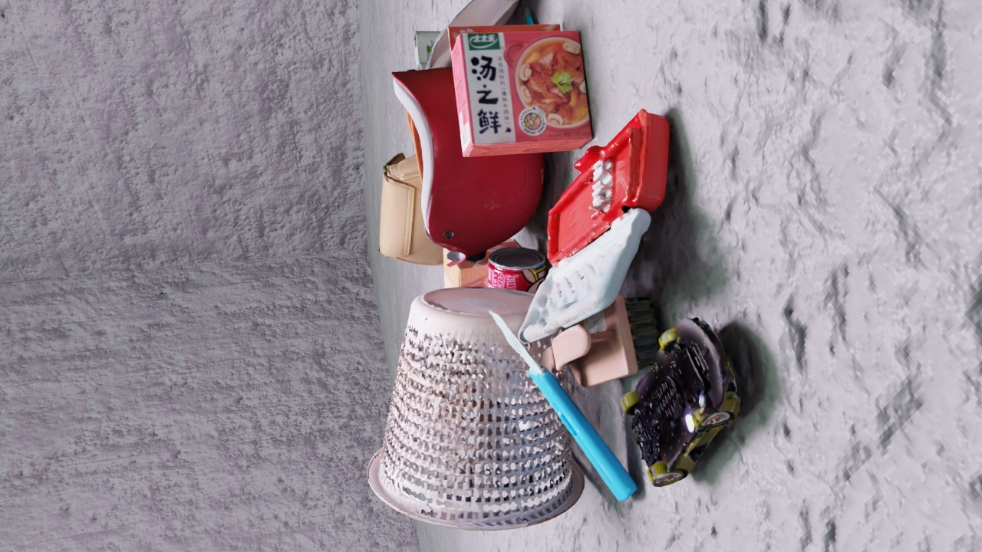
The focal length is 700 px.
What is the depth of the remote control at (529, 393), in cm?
87.8
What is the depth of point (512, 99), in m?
0.621
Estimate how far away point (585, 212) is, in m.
0.539
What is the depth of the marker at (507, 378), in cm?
92.0
